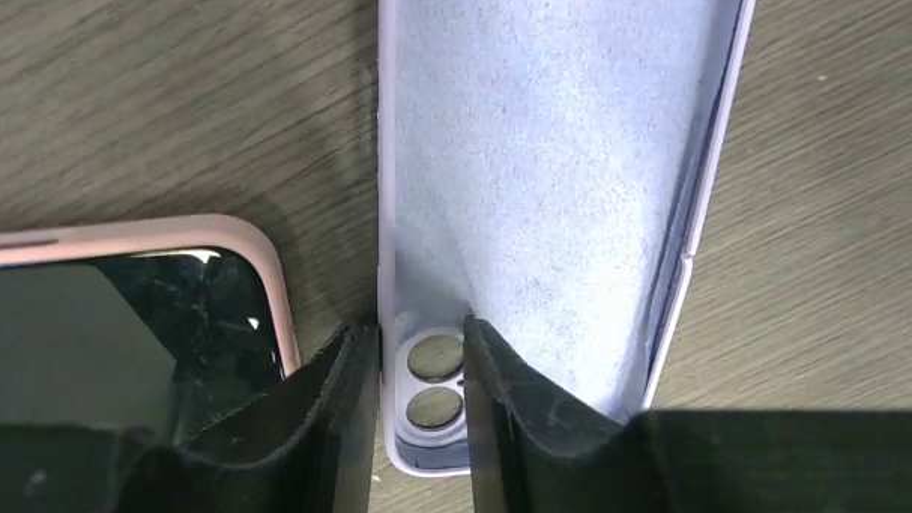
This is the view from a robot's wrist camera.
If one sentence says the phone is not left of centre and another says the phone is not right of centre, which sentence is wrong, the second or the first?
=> The first
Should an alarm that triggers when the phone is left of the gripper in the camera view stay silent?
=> No
